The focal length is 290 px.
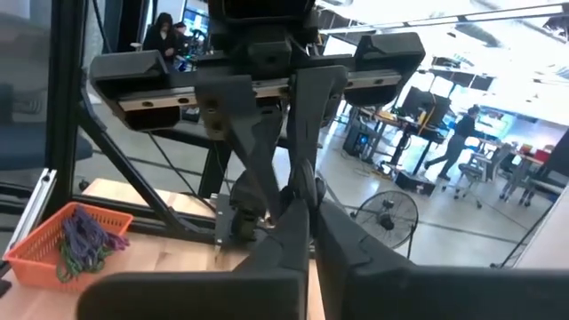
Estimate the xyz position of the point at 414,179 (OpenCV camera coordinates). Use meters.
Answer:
(1.934, 0.253, 4.196)

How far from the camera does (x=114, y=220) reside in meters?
0.523

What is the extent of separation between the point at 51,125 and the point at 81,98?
68mm

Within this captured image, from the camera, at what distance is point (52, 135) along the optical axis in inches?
18.77

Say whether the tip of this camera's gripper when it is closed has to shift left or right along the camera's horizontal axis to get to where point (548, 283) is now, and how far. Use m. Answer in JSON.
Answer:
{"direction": "right", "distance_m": 0.022}

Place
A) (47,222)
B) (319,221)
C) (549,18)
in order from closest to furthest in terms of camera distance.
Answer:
(319,221) → (47,222) → (549,18)

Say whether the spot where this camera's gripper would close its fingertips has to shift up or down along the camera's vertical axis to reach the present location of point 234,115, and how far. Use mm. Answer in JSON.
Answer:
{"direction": "up", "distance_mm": 44}

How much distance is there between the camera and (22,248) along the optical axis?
1.316 ft

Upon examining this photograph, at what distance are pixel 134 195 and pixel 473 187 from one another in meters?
5.482

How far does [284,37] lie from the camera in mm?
163

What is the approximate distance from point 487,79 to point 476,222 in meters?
2.270

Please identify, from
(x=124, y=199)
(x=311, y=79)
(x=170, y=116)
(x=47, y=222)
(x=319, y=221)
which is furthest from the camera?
(x=124, y=199)

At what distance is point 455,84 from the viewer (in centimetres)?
466.2

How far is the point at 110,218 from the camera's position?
1.716 feet

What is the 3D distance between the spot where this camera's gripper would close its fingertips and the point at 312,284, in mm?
551

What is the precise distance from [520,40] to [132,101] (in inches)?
226.11

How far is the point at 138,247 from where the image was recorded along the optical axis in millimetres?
543

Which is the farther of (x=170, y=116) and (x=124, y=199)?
(x=124, y=199)

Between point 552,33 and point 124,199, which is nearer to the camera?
point 124,199

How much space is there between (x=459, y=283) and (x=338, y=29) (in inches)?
203.79

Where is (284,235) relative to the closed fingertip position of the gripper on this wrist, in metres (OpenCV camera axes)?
(-0.010, 0.000, -0.036)

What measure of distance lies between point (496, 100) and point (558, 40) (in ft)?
3.408

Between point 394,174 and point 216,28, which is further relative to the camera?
point 394,174

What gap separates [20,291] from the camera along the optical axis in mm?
401

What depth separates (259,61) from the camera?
6.43 inches

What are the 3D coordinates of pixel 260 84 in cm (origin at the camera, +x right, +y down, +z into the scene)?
(-1.3, -4.6, 17.1)

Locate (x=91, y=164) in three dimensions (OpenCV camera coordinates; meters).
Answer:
(-1.216, 0.014, 1.820)
